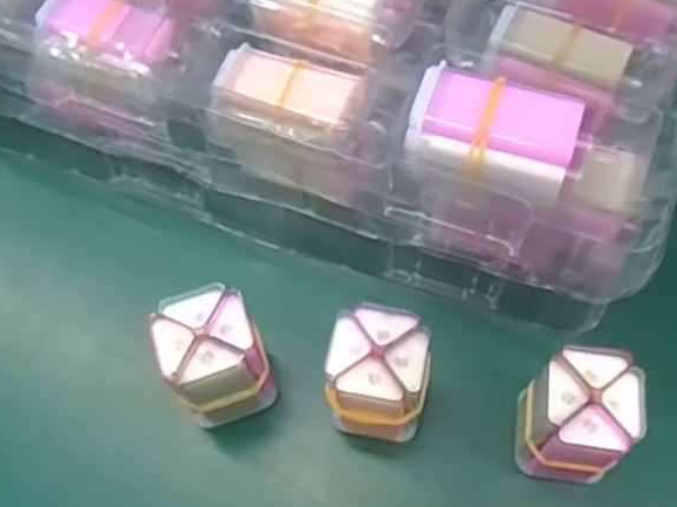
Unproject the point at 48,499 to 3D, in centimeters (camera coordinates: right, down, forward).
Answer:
(-11.5, 9.8, 32.2)

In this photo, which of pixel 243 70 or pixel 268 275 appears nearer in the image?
pixel 243 70

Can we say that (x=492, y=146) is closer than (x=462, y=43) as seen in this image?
Yes

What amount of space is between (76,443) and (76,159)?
0.136 metres

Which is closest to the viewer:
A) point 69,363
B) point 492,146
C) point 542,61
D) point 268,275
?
point 492,146

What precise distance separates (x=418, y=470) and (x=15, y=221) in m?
0.220

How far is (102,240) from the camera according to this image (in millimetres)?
368

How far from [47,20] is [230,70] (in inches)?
3.33

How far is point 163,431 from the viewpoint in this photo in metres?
0.326

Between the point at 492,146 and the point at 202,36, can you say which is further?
the point at 202,36

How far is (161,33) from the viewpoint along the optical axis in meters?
0.330

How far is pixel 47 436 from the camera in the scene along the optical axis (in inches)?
13.11

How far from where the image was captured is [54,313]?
1.155 ft

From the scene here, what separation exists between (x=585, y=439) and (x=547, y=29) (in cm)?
16.2

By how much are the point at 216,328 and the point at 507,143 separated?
4.75 inches

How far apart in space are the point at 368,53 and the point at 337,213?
0.067 meters

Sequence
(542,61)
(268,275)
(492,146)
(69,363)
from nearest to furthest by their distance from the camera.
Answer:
(492,146)
(542,61)
(69,363)
(268,275)

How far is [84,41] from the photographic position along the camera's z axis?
0.328m

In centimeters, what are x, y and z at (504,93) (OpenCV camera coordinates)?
(5.6, -5.4, 26.0)

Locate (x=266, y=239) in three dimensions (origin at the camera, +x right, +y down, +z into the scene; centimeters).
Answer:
(-3.3, -0.7, 35.8)

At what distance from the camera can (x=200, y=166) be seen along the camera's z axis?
1.093 feet

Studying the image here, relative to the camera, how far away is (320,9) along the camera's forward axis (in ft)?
1.073

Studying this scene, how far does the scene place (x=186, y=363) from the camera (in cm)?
27.8
